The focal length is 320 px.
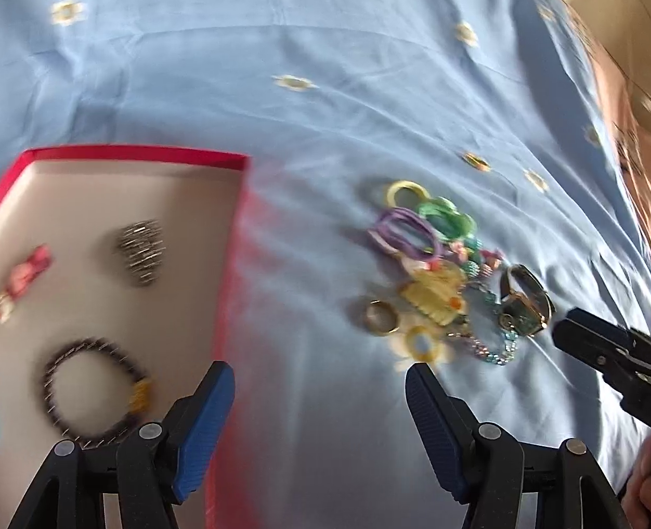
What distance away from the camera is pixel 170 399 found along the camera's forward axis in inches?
5.42

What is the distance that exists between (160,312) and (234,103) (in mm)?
219

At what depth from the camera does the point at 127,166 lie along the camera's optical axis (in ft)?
0.690

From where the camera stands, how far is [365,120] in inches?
12.07

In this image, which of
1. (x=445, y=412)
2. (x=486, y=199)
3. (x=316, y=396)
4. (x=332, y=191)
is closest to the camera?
(x=445, y=412)

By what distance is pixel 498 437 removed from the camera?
2.59 inches

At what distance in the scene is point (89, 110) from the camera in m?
0.252

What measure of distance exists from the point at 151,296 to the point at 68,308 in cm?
5.8

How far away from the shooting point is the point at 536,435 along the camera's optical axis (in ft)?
0.515

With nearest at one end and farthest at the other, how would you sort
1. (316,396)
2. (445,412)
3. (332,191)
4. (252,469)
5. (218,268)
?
(445,412)
(252,469)
(316,396)
(218,268)
(332,191)

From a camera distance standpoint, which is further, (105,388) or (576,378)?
(576,378)

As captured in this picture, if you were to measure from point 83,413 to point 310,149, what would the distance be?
0.800 feet

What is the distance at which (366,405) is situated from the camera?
0.157 metres

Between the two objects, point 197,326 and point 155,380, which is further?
point 197,326

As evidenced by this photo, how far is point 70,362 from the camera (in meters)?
0.130

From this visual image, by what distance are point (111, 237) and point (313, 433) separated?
17.7cm

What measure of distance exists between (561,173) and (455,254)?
41.1cm

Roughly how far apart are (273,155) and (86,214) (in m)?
0.153

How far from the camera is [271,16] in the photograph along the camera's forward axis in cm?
32.9

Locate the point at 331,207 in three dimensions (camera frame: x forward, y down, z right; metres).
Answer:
(0.235, -0.042, 0.004)

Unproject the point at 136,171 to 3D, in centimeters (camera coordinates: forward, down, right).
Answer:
(21.5, -7.6, -14.8)

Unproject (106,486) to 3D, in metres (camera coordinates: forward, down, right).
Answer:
(0.054, 0.057, -0.057)

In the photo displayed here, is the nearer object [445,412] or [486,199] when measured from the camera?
[445,412]
